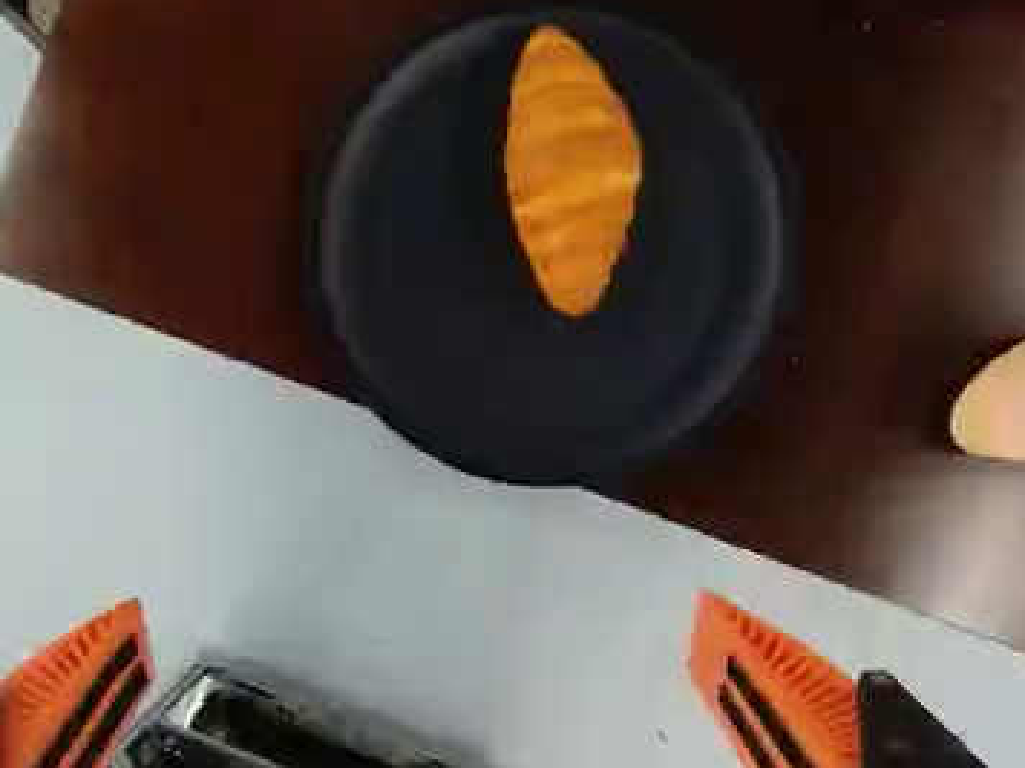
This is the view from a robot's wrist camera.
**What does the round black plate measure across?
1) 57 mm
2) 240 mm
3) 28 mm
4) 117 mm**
2

